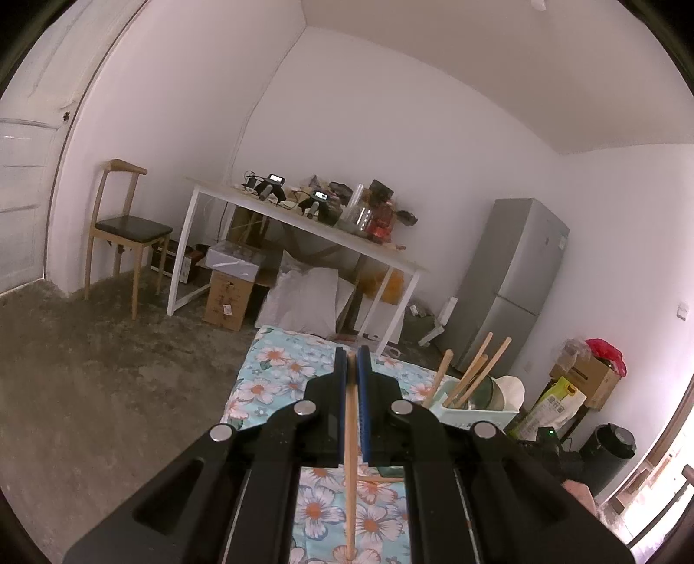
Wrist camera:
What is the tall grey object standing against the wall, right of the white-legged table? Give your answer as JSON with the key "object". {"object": "refrigerator"}
depth from camera for the surface at (x=559, y=175)
Reply in plain English. It's about 2.24 meters away.
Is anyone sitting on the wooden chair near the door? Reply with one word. No
How far away from the viewer does the utensil basket at (x=472, y=414) sit? Reply in plain English. 0.28 meters.
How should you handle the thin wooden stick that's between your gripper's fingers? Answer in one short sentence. Hold it firmly but gently so it neither slips nor snaps.
Compute the depth of the floral cloth at (x=277, y=369) in camera coordinates. Reply in plain English. It's about 0.44 meters away.
